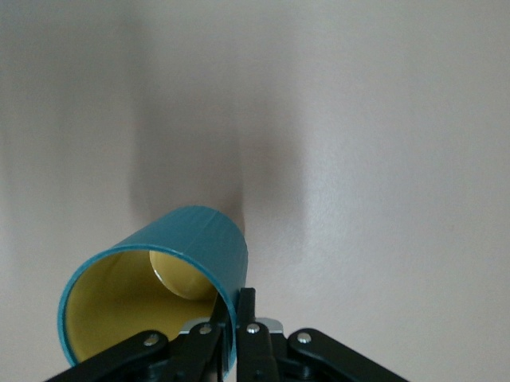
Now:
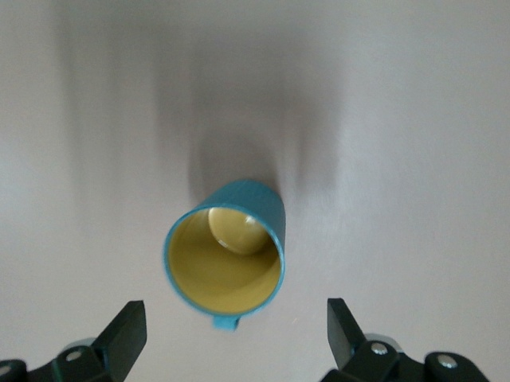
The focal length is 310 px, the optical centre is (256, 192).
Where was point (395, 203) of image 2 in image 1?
[409, 195]
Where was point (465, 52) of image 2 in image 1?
[463, 27]
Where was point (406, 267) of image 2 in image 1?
[429, 267]
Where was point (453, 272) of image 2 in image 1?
[482, 268]
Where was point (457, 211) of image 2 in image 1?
[476, 198]
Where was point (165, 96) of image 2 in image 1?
[142, 97]
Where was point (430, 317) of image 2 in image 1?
[463, 325]
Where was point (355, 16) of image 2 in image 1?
out of view
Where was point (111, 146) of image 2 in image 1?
[82, 157]
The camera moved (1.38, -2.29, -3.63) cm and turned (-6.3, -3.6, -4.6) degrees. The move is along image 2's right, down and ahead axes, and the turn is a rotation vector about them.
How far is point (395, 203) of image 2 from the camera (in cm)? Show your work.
In image 1: (409, 195)
Lens distortion: small
With the camera's turn undone = (409, 195) rotated by (6.3, 3.6, 4.6) degrees = (435, 174)
Shift in x = 435 − 395 = 40 px
Pixels from centre = 435 − 256 = 179 px
Depth = (focal length × move right − pixels from centre × move ahead) ÷ shift = (310 × 1.38 − 179 × (-3.63)) ÷ 40 = (427.8 − (-649.77)) ÷ 40 = 1077.57 ÷ 40 = 26.9 cm
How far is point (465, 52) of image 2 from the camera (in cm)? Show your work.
In image 1: (463, 27)
Lens distortion: small
With the camera's turn undone = (463, 27) rotated by (6.3, 3.6, 4.6) degrees = (524, -9)
Shift in y = -9 − 52 = -61 px
Pixels from centre = -9 − 192 = -201 px
Depth = (focal length × move down − pixels from centre × move ahead) ÷ shift = (310 × (-2.29) − (-201) × (-3.63)) ÷ (-61) = (-709.9 − 729.63) ÷ (-61) = -1439.53 ÷ (-61) = 23.6 cm
